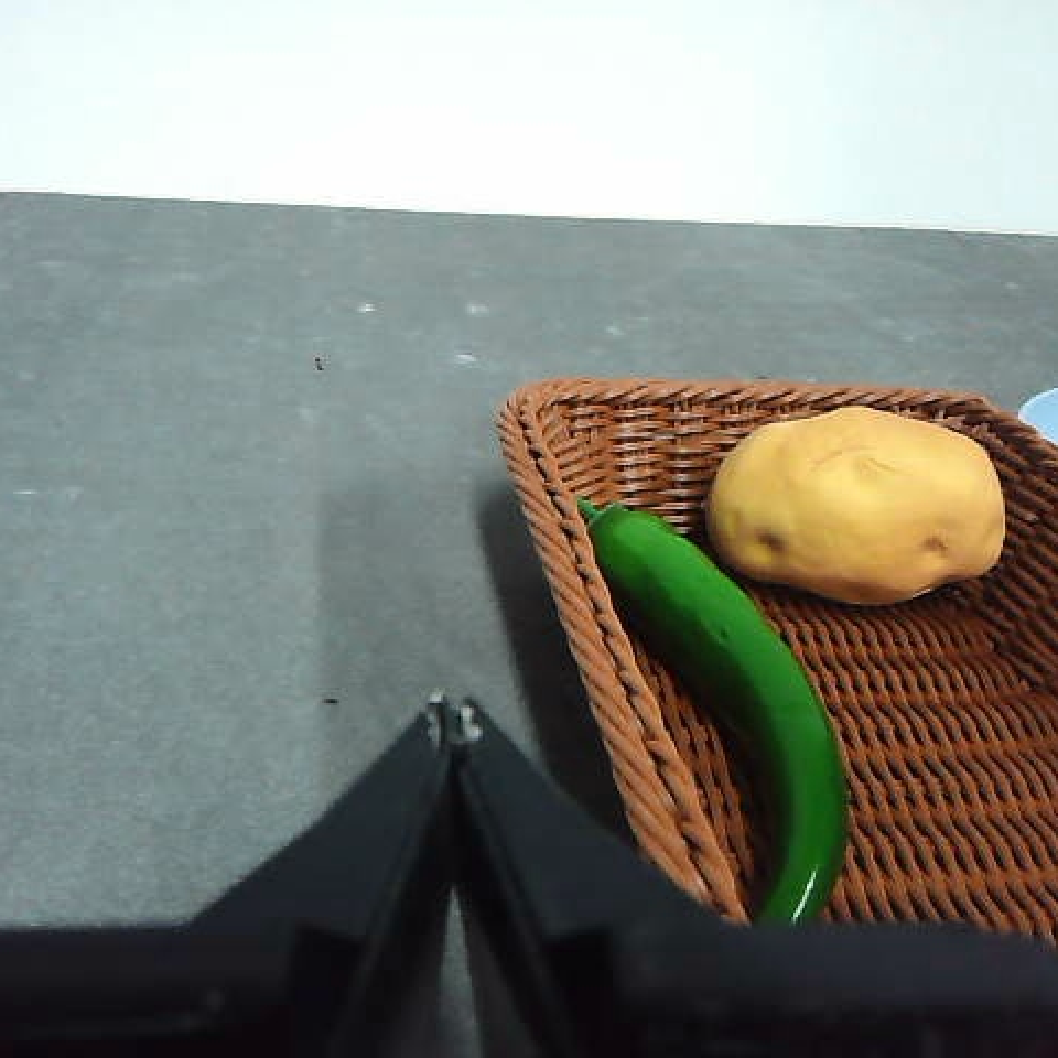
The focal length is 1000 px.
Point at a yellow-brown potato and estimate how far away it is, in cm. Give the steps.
Location: (856, 505)
Edge pixels: (856, 408), (856, 602)
Size in pixels = 602 − 408 = 194 px
Actual size ≈ 6.5 cm
Depth = focal length × actual size ÷ size in pixels = 1000 × 6.5 ÷ 194 = 33.5 cm
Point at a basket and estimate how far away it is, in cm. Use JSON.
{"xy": [981, 699], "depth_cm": 31.2}
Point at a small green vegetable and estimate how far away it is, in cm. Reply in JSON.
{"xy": [693, 616], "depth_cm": 29.2}
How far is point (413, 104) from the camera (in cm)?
70.5
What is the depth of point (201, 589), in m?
0.344
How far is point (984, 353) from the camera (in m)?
0.597
